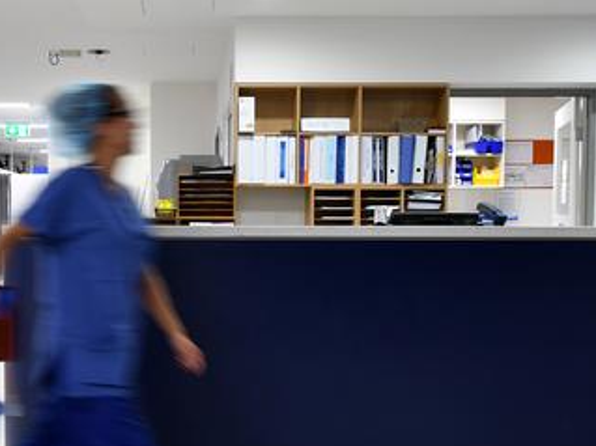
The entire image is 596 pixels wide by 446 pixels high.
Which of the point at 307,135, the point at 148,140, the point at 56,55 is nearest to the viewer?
the point at 307,135

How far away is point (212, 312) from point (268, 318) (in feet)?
0.67

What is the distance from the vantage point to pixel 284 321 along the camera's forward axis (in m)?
2.65

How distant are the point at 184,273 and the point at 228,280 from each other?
16 centimetres

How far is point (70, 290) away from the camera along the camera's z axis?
5.76ft

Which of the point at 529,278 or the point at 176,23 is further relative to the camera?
the point at 176,23

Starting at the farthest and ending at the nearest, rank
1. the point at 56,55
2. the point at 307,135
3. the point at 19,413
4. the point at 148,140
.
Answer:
the point at 148,140
the point at 56,55
the point at 307,135
the point at 19,413

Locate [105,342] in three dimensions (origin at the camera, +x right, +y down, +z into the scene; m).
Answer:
(-0.48, 0.30, 1.76)

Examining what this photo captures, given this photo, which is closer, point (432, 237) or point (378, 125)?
point (432, 237)

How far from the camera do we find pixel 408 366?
8.94 feet

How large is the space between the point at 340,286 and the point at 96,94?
1238 millimetres

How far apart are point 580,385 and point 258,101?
13.5 feet

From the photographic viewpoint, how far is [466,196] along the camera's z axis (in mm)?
9257

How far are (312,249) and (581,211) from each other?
5.04m

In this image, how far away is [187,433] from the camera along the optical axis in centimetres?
259

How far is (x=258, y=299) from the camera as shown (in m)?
2.63

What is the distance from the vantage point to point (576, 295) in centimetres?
281

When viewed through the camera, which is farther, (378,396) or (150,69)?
(150,69)

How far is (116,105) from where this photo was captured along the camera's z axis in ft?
5.99

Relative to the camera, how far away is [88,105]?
1791mm

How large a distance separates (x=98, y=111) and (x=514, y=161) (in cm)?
803

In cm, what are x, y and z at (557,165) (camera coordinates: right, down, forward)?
(257, -59, 790)

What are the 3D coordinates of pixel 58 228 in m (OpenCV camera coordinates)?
(-0.59, 0.01, 1.75)
